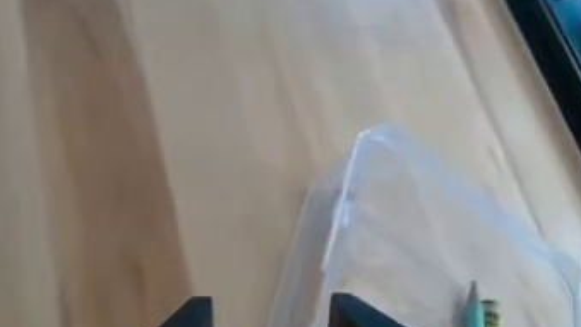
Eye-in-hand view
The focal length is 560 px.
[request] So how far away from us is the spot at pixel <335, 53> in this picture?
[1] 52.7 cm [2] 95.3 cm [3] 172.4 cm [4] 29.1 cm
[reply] [4]
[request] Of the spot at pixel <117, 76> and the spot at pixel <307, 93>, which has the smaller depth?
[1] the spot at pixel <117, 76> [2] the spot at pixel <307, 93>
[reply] [1]
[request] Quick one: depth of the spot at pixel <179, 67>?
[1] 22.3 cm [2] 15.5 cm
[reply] [1]
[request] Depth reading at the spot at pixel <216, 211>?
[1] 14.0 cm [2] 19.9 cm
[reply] [2]
